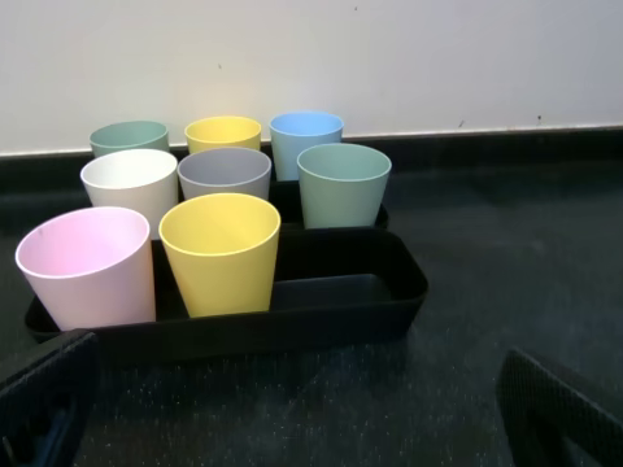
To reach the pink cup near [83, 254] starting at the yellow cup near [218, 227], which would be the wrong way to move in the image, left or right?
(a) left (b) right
b
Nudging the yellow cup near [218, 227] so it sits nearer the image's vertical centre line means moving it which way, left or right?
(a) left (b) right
b
